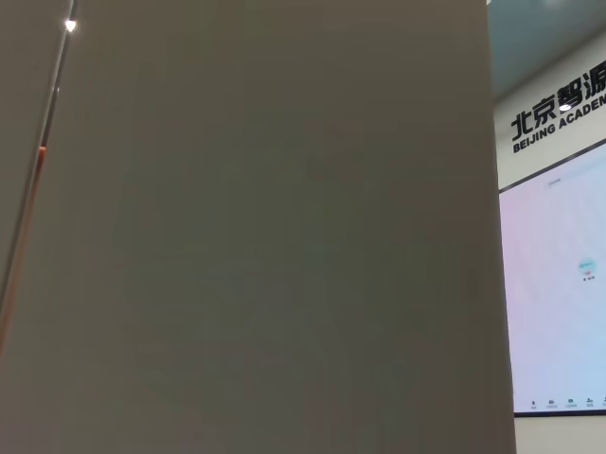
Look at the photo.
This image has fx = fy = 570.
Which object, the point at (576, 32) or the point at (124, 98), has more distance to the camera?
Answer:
the point at (576, 32)
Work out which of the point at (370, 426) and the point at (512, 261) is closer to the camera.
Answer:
the point at (370, 426)
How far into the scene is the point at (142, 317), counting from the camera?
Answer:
37.7 centimeters
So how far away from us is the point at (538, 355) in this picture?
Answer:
569.5 centimeters
